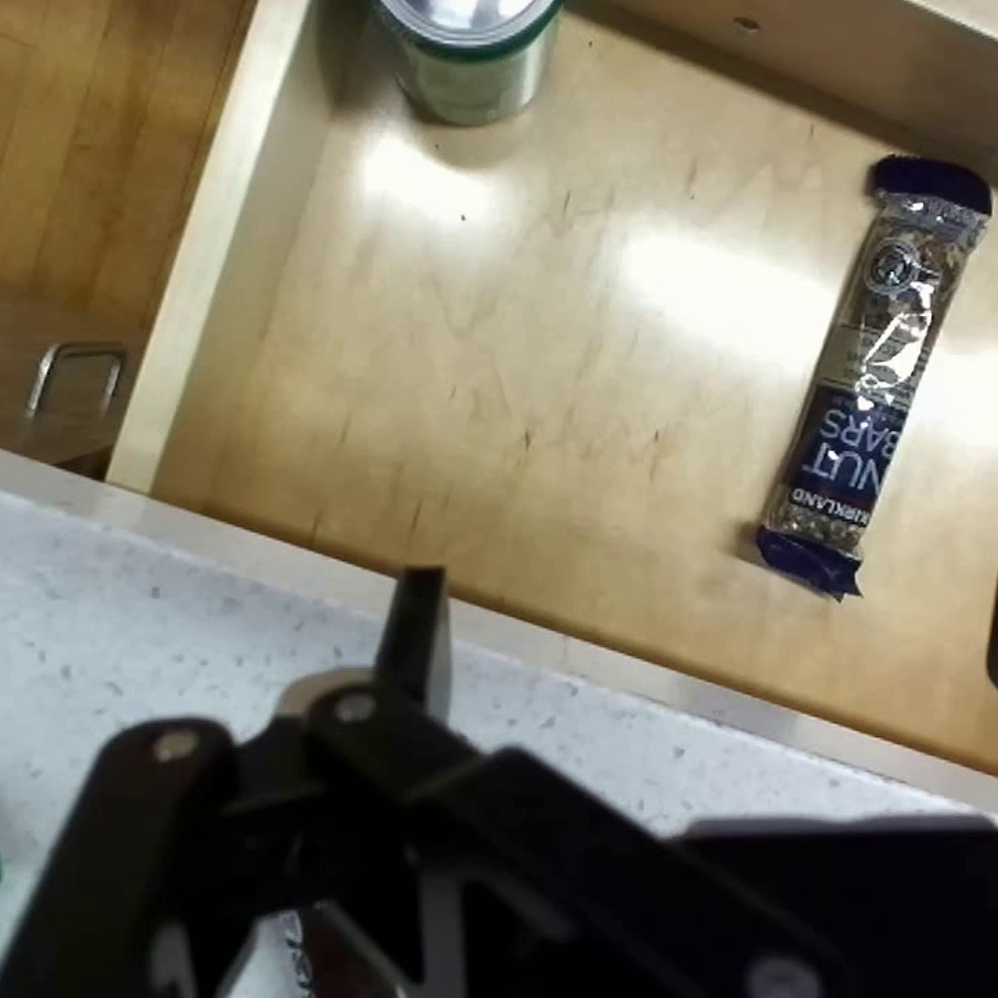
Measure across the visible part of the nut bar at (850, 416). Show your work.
Actual size ≈ 16.1 cm
Opposite edges: (793, 581), (941, 161)
Size in pixels = √((941 - 793)² + (581 - 161)²) = 445 px
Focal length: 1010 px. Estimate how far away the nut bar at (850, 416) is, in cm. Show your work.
Distance = focal length · actual size / size in pixels = 1010 · 16.1 / 445 = 36.5 cm
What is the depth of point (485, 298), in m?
0.37
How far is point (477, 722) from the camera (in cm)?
23.1
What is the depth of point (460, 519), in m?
0.38
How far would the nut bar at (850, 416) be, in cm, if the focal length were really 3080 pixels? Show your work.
Distance = focal length · actual size / size in pixels = 3080 · 16.1 / 445 = 111.4 cm
